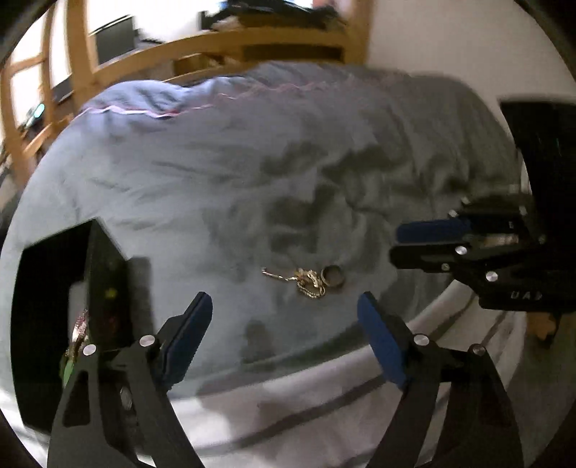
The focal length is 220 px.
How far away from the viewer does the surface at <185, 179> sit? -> 26cm.
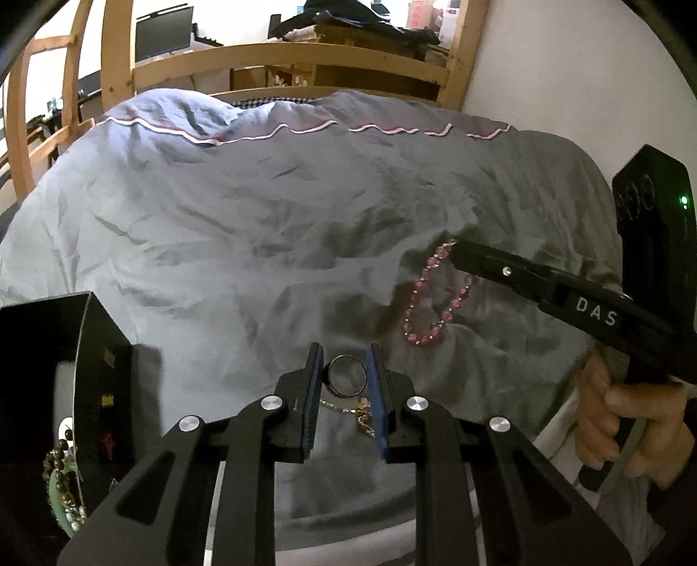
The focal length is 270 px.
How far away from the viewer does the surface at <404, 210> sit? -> 29cm.
